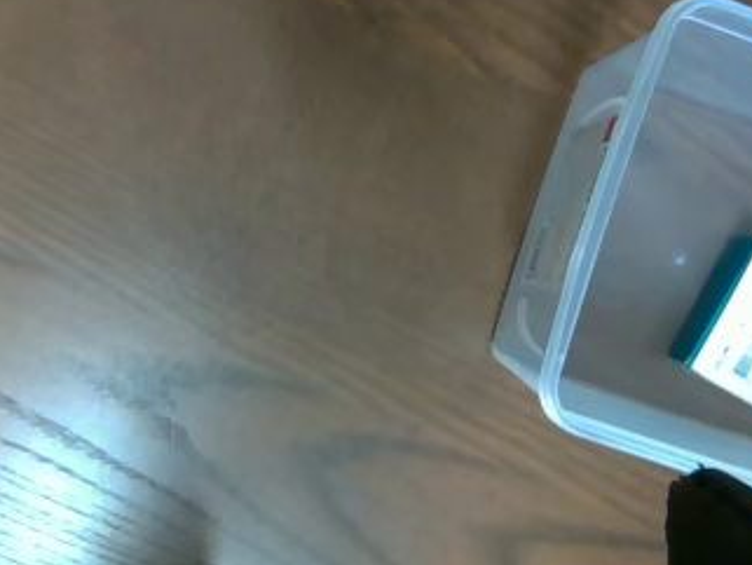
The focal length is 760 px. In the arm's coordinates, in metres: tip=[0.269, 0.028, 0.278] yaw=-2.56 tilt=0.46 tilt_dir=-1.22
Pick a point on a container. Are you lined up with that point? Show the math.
Container: pixel (748, 132)
Spot straight below the gripper: (233, 305)
Gap right in the image: about 0.274 m
Gap up in the image: about 0.095 m
Image right, in the arm's axes = (cos(yaw), sin(yaw)) = (cos(-2.56), sin(-2.56)) = (-0.836, -0.549)
Image up, in the arm's axes = (-sin(yaw), cos(yaw)) = (0.549, -0.836)
Move = gap right * image right + gap up * image up = 0.274 * (-0.836, -0.549) + 0.095 * (0.549, -0.836) = (-0.177, -0.230) m
New position = tip + move = (0.269, 0.028) + (-0.177, -0.230) = (0.092, -0.202) m
Distance to move = sqrt((-0.177)^2 + (-0.230)^2) = 0.290 m
Lined up (within 0.02 m)? 0.290 >= 0.02, so no
